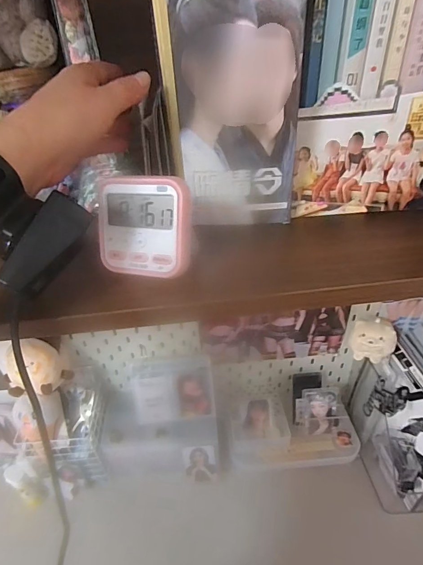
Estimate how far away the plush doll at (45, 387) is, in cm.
61.3
